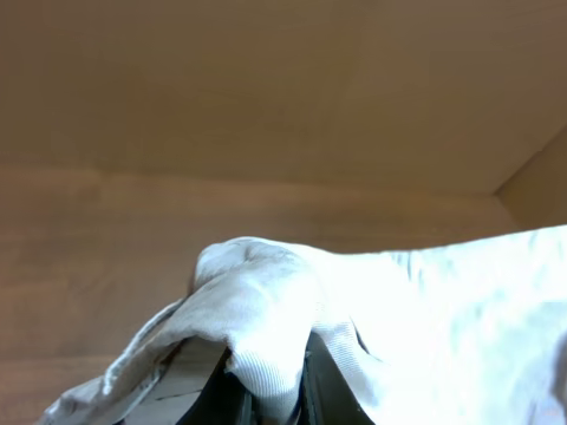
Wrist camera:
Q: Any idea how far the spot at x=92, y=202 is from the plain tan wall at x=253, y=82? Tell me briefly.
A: distance from the spot at x=92, y=202 to the plain tan wall at x=253, y=82 is roughly 367 mm
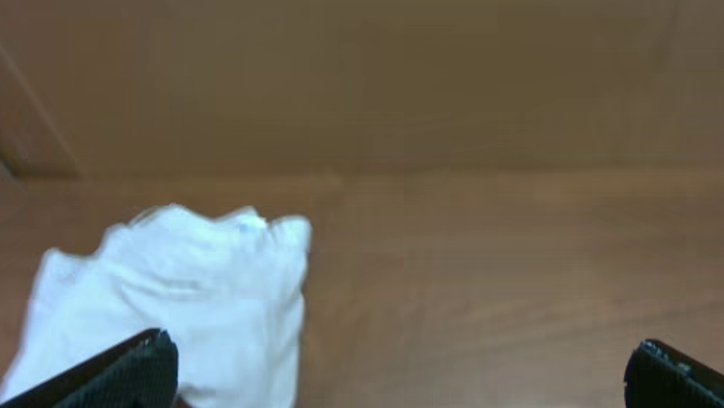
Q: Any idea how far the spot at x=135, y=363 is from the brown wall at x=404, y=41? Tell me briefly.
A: distance from the spot at x=135, y=363 to the brown wall at x=404, y=41 is roughly 548 mm
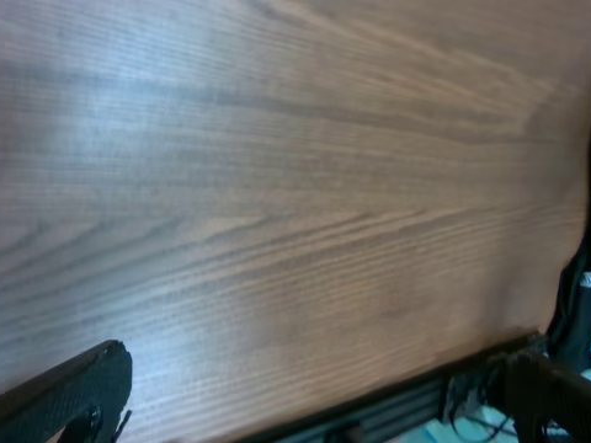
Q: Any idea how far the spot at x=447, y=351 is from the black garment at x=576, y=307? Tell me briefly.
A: distance from the spot at x=447, y=351 to the black garment at x=576, y=307 is roughly 288 mm
